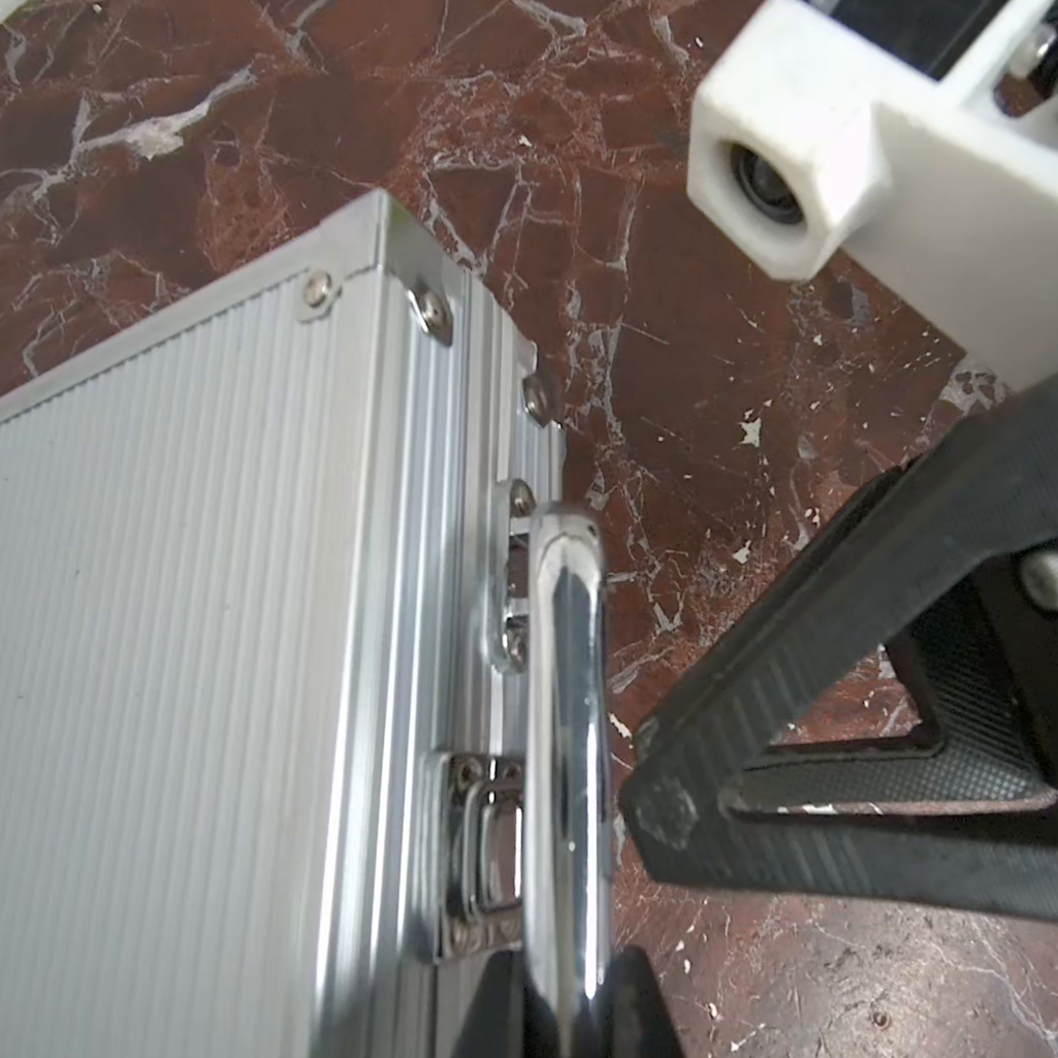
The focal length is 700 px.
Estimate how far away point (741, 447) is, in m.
0.28
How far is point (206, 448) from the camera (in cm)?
12.5
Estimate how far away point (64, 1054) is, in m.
0.10
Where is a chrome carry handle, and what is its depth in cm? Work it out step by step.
Pixel: (568, 810)
Edges: (522, 861), (612, 860)
Apparent span = sqrt((612 - 522)^2 + (861 - 860)^2) = 90 px
True span ≈ 1.1 cm
Distance = focal length * true span / apparent span = 700 * 1.1 / 90 = 8.6 cm
